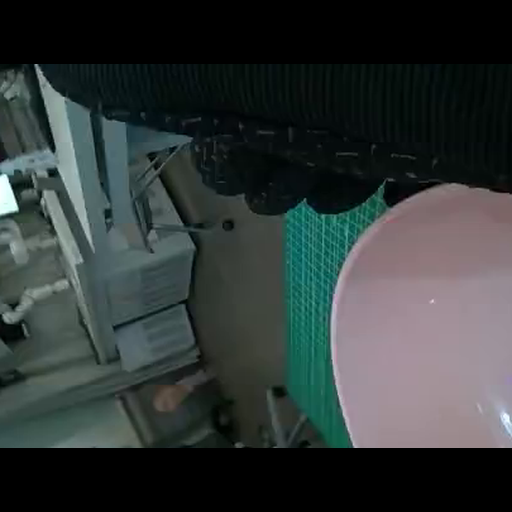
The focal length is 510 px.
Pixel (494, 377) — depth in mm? 210 millimeters.
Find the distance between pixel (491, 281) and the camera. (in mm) 180 millimeters.
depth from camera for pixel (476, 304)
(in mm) 189 millimeters.
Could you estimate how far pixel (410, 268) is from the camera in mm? 174 millimeters.
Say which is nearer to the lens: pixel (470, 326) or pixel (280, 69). Pixel (280, 69).
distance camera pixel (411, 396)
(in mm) 212 millimeters.
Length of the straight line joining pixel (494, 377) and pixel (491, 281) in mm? 54 millimeters.
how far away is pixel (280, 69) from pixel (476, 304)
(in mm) 156 millimeters.
